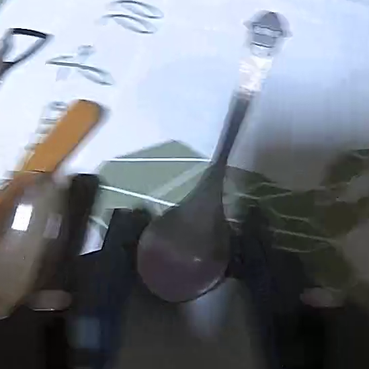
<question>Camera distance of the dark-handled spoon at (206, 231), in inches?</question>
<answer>4.8</answer>
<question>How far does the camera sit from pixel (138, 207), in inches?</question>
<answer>5.4</answer>
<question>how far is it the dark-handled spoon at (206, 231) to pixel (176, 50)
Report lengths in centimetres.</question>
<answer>8.7</answer>
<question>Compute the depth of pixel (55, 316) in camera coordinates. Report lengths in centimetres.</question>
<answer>7.7</answer>
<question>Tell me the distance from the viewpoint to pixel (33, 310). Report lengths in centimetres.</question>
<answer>7.8</answer>
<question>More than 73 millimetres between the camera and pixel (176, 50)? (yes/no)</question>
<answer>Yes</answer>
